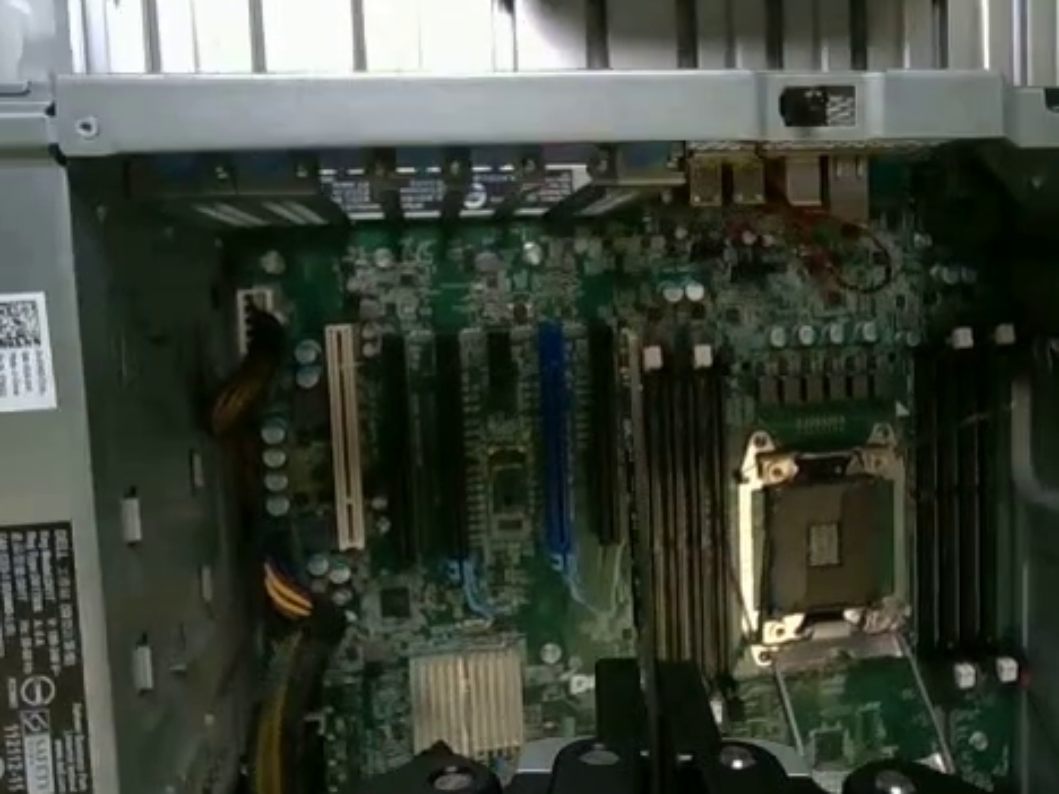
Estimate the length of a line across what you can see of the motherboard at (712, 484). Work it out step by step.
Real size ≈ 31.3 cm
Endpoints: (253, 494), (986, 479)
Size in pixels = √((986 - 253)² + (494 - 479)²) = 733 px
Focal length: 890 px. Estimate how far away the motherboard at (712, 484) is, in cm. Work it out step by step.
Distance = focal length · real size / size in pixels = 890 · 31.3 / 733 = 38.0 cm
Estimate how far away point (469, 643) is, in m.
0.363
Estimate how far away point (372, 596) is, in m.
0.356
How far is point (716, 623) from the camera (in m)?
0.379
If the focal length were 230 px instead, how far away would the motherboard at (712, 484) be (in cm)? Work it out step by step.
Distance = focal length · real size / size in pixels = 230 · 31.3 / 733 = 9.8 cm
